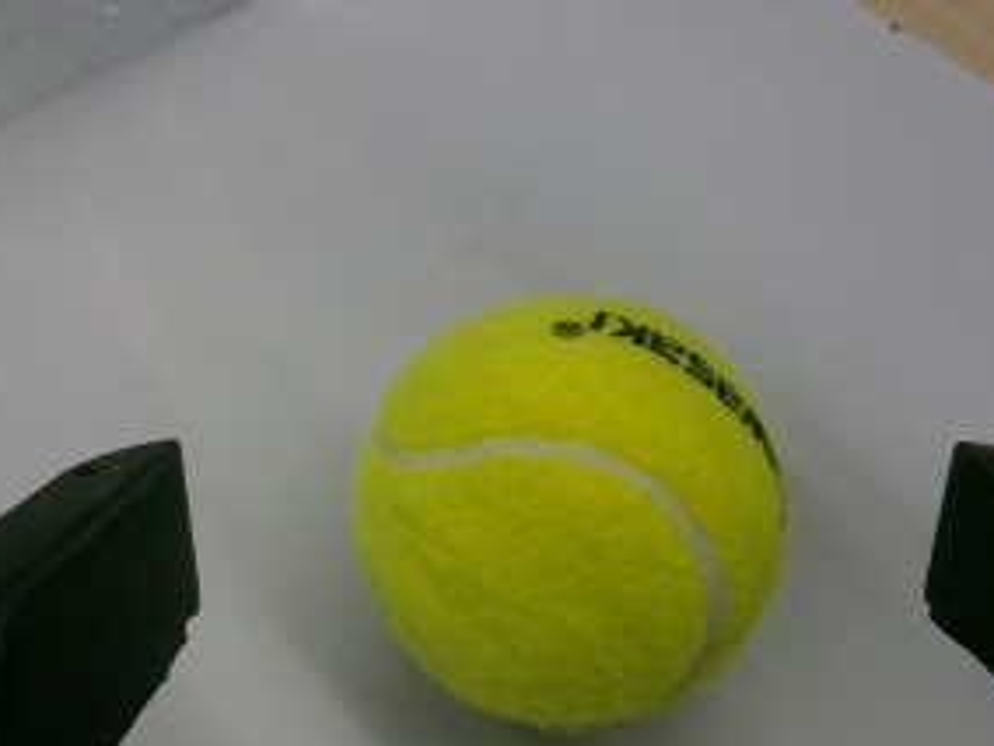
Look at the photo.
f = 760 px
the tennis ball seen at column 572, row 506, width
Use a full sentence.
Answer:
To grasp the tennis ball seen at column 572, row 506, the gripper must open about 2.3 inches.
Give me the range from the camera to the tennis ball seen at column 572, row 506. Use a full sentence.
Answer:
The range from the camera to the tennis ball seen at column 572, row 506 is 3.6 inches.
